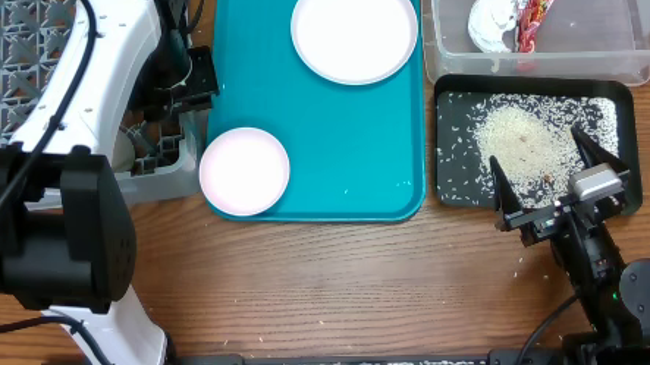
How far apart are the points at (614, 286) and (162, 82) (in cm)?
48.3
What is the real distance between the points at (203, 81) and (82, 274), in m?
0.32
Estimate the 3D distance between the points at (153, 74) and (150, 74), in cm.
0.3
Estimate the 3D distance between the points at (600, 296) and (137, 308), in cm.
43.3
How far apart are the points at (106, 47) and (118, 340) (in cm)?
25.3
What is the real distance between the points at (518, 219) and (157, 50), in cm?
40.2
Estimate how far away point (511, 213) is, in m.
0.69
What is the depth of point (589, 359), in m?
0.64
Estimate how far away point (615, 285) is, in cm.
59.6
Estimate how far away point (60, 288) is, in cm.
47.9
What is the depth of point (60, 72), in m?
0.51
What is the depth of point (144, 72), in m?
0.70
